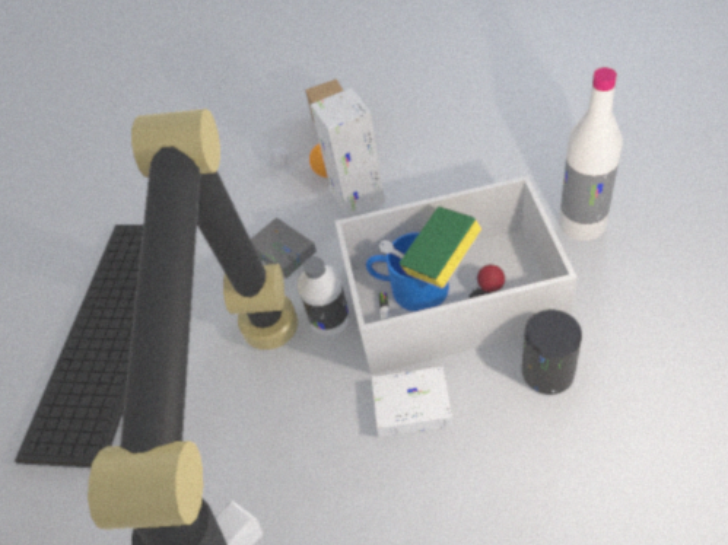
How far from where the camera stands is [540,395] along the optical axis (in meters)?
1.014

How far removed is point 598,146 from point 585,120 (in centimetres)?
4.1

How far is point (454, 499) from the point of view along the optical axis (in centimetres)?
94.5

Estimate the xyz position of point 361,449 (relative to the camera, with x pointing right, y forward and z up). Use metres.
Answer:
(-0.004, 1.003, -0.240)

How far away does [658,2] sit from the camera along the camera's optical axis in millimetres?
1508

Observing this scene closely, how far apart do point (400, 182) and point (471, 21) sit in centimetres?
48.9

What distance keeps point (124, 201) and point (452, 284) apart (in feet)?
2.070

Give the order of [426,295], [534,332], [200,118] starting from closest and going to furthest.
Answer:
1. [200,118]
2. [534,332]
3. [426,295]

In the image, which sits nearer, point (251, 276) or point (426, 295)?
point (251, 276)

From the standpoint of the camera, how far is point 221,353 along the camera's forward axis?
3.698ft

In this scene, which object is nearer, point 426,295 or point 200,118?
point 200,118

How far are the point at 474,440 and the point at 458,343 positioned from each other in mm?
140

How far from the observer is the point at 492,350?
1066 mm

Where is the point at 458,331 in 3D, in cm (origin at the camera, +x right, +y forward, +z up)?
(13.3, 102.5, -8.3)

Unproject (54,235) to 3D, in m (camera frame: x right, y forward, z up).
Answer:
(-0.550, 1.325, 0.067)

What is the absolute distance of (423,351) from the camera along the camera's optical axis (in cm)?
104.9

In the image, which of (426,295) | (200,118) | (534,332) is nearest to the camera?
(200,118)

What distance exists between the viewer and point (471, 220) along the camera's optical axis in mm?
1025

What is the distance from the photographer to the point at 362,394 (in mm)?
1053

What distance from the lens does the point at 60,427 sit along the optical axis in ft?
3.503

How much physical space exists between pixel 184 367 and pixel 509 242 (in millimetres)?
655

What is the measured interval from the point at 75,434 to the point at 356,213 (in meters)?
0.551
